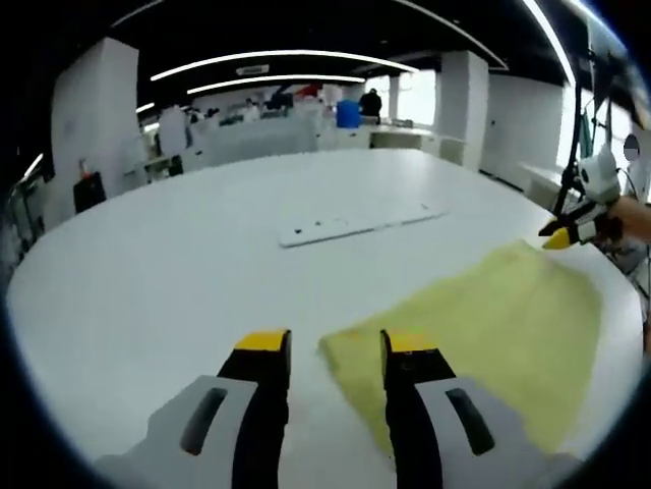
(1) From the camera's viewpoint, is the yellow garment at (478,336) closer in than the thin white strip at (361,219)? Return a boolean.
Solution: true
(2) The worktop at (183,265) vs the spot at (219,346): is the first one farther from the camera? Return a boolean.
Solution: true
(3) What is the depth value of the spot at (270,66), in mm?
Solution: 4485 mm
